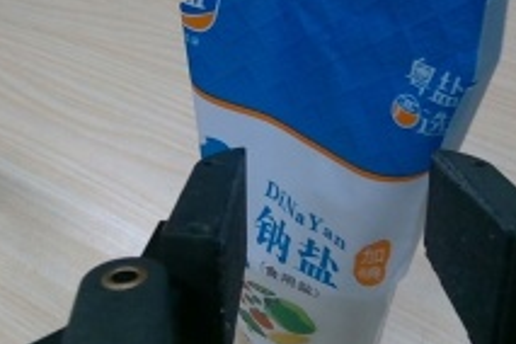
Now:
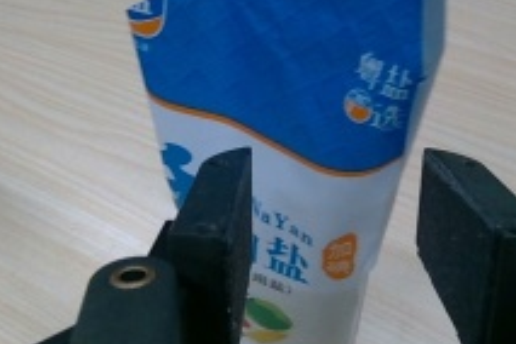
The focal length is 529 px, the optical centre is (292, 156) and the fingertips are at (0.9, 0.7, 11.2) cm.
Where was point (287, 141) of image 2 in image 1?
[328, 143]
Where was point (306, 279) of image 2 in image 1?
[335, 284]
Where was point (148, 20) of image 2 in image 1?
[201, 15]
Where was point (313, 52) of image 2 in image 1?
[364, 54]
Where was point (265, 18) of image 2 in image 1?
[317, 18]
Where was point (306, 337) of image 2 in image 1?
[328, 343]
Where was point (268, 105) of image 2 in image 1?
[312, 106]
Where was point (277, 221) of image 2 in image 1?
[311, 223]
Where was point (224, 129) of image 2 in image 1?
[264, 127]
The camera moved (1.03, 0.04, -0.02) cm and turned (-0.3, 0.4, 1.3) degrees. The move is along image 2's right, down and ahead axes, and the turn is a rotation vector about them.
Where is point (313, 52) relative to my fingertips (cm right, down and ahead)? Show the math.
Match in image 1: (364, 54)
Lens distortion: small
Corrected for the turn = (364, 54) rotated by (0.3, -0.4, -1.3) degrees = (358, 50)
Disparity in x = 358 - 313 = 45 px
Pixels from centre = 358 - 292 = 66 px
Depth = (focal length · move right - pixels from centre · move ahead) / disparity = (529 · 1.03 - 66 · (-0.02)) / 45 = (544.87 - (-1.32)) / 45 = 546.19 / 45 = 12.1 cm
Right of the camera = (x - centre x) · depth / focal length = (313 - 292) · 12.1 / 529 = 0.5 cm
Down from the camera = (y - centre y) · depth / focal length = (52 - 156) · 12.1 / 529 = -2.4 cm
Offset = (right, down, depth) - fingertips = (0.5, -2.4, 12.1) - (0.9, 0.7, 11.2) = (-0.4, -3.1, 0.9) cm
Is that point where the fingertips would close? no
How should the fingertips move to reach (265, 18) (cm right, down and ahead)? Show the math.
Match in image 1: (317, 18)
Lens distortion: small
Corrected for the turn = (317, 18) rotated by (0.3, -0.4, -1.3) degrees = (310, 15)
Disparity in x = 310 - 265 = 45 px
Pixels from centre = 310 - 292 = 18 px
Depth = (focal length · move right - pixels from centre · move ahead) / disparity = (529 · 1.03 - 18 · (-0.02)) / 45 = (544.87 - (-0.36)) / 45 = 545.23 / 45 = 12.1 cm
Right of the camera = (x - centre x) · depth / focal length = (265 - 292) · 12.1 / 529 = -0.6 cm
Down from the camera = (y - centre y) · depth / focal length = (18 - 156) · 12.1 / 529 = -3.2 cm
Offset = (right, down, depth) - fingertips = (-0.6, -3.2, 12.1) - (0.9, 0.7, 11.2) = (-1.5, -3.9, 0.9) cm
Is that point where the fingertips would close? no
